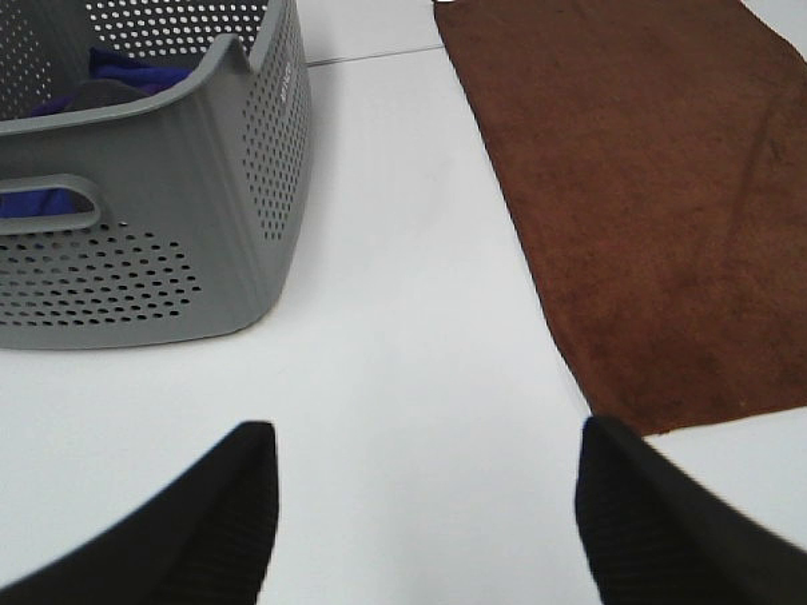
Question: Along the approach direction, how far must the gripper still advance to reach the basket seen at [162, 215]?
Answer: Something like 25.8 cm.

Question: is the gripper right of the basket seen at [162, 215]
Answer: yes

